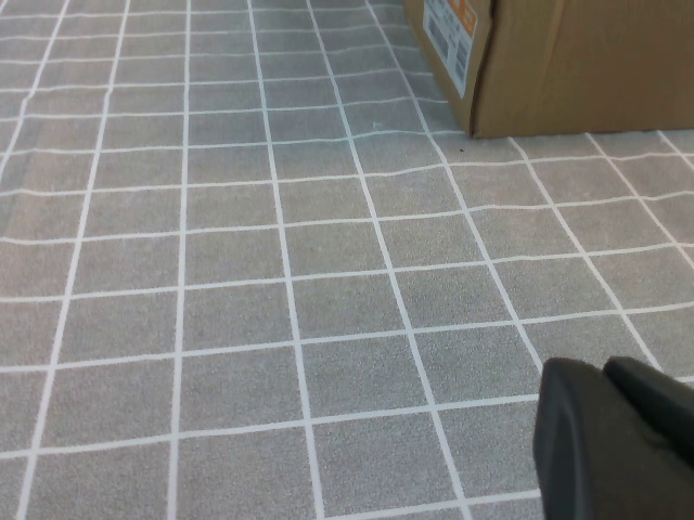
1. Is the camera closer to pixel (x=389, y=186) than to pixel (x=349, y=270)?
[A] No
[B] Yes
A
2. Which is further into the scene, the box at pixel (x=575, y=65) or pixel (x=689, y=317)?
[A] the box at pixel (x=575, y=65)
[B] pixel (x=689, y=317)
A
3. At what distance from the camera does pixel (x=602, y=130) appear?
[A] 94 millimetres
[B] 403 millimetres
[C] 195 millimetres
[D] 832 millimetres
B
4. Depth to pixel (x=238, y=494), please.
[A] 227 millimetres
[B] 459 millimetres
A
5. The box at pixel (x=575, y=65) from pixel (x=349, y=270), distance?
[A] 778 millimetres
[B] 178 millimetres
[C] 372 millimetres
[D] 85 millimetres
B
